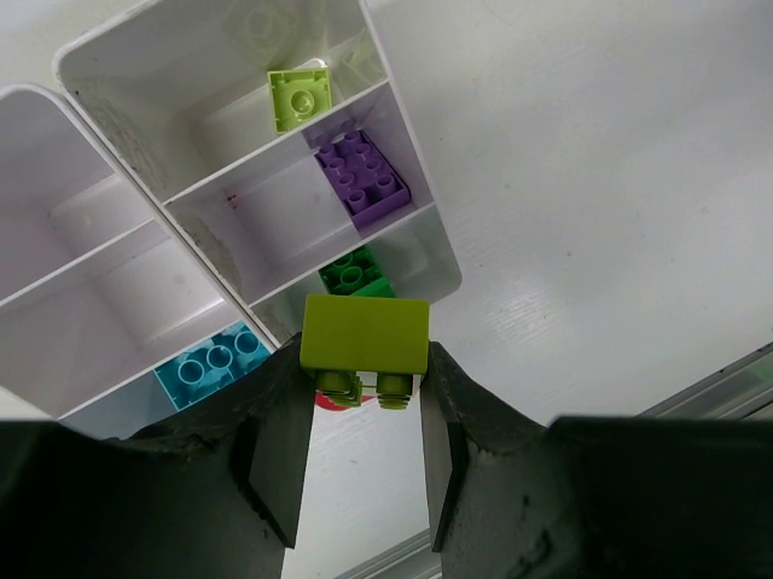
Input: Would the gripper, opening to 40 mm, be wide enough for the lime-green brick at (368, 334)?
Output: Yes
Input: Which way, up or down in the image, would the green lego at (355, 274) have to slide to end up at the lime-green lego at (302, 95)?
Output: Up
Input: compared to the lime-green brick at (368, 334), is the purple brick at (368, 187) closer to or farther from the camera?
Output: Farther
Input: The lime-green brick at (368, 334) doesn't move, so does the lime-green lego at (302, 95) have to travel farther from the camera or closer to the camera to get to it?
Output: Closer
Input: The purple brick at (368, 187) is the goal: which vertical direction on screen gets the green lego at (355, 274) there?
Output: Up
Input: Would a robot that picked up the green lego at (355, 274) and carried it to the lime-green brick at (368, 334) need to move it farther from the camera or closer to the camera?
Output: Closer
